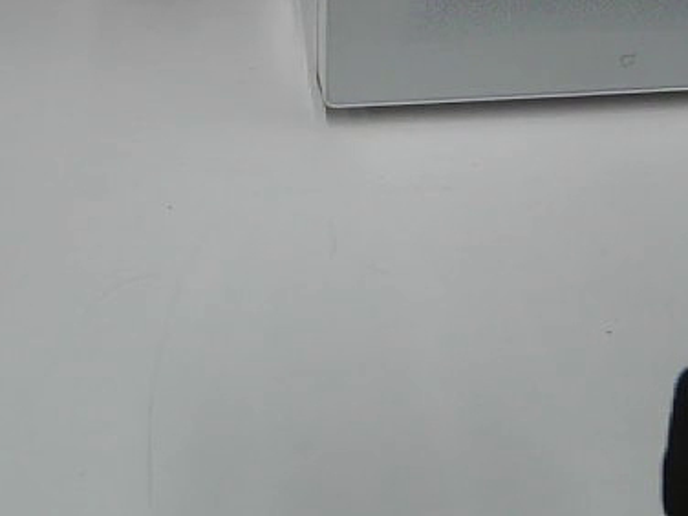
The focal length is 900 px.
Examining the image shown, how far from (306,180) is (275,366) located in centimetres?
12.7

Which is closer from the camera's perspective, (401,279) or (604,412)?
(604,412)

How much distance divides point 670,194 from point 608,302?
90 mm

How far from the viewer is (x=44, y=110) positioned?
0.55 metres

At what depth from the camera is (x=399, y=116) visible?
54.8cm

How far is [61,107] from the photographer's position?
54.9 cm

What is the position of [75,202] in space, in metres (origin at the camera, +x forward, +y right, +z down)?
(0.497, -0.149, -0.031)

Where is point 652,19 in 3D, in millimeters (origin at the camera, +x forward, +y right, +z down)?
(506, 170, -132)

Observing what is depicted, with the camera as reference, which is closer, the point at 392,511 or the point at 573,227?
the point at 392,511

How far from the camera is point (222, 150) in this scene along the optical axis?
0.53 meters

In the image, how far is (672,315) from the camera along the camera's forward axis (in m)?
0.46

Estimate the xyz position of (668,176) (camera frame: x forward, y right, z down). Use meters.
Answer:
(0.519, 0.184, -0.046)

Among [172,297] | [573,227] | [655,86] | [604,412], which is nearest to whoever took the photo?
[604,412]

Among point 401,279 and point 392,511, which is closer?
point 392,511

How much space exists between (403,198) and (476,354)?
0.11m

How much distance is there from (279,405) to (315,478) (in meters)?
0.04

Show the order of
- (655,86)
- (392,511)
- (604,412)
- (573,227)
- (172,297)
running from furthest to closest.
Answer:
(655,86) → (573,227) → (172,297) → (604,412) → (392,511)

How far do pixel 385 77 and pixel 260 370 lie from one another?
0.618ft

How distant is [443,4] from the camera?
48.2cm

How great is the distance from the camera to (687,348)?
44.4 cm

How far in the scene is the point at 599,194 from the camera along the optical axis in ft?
1.67

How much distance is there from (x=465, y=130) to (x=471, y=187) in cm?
4.7

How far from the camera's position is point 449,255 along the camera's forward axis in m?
0.48
